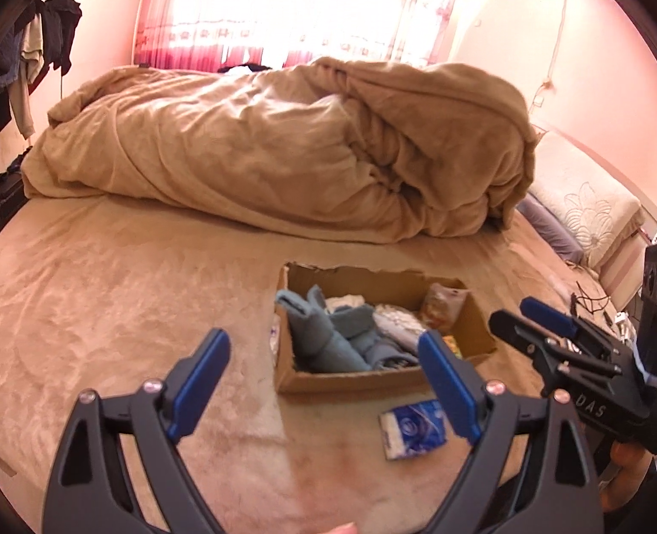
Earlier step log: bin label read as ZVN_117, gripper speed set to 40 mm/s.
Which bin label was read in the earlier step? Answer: ZVN_117
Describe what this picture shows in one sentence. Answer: Black gripper jaws with blue pads reach over a bed where an open cardboard box of cloth and other items sits beside a small blue and white packet, with a bunched-up tan blanket behind.
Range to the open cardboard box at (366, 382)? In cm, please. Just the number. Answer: 22.4
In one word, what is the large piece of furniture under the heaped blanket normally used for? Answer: Sleeping
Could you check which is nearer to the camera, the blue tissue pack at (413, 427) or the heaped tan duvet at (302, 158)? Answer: blue tissue pack
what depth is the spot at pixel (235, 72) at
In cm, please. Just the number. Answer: 65.1
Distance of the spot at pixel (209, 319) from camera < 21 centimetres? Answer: nope
